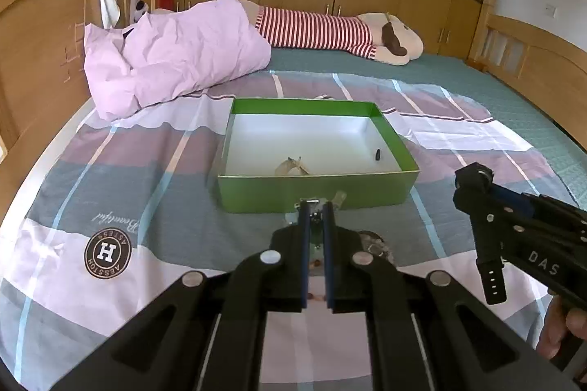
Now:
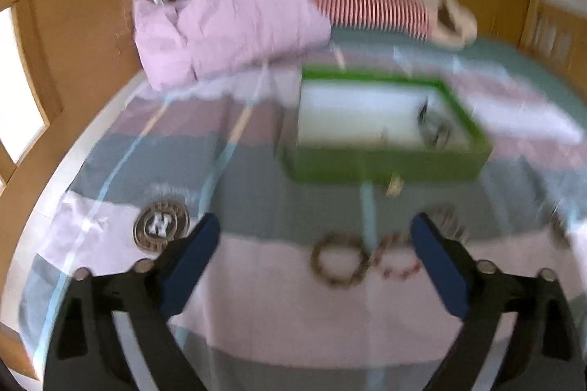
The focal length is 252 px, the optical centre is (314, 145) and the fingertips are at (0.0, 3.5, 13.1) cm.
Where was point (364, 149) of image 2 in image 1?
[290, 175]
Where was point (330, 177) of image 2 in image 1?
[255, 206]
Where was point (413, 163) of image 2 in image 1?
[341, 187]
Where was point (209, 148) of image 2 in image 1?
[148, 177]
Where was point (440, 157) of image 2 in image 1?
[367, 180]
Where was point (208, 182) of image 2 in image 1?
[146, 211]
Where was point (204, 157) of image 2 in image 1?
[143, 186]
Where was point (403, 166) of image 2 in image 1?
[330, 191]
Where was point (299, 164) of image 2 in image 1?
[226, 193]
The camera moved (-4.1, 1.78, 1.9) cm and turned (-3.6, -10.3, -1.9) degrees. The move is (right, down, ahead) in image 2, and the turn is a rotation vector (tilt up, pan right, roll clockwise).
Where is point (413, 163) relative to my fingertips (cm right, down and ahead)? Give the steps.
Same point in image 1: (341, 187)
Lens distortion: too large to triangulate
Depth ≈ 29.8 cm
Right of the camera ≈ 12.5 cm
Down from the camera ≈ 2.2 cm
Offset = (right, down, depth) - fingertips = (12.5, 2.2, 29.8) - (0.0, 3.5, 13.1) = (12.5, -1.3, 16.7) cm
Between the fingers? no
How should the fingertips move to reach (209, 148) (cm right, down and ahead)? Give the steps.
Same point in image 1: (148, 177)
Lens distortion: too large to triangulate
Depth ≈ 34.0 cm
Right of the camera ≈ -15.0 cm
Down from the camera ≈ 0.4 cm
Offset = (right, down, depth) - fingertips = (-15.0, 0.4, 34.0) - (0.0, 3.5, 13.1) = (-15.0, -3.1, 20.9) cm
Between the fingers? no
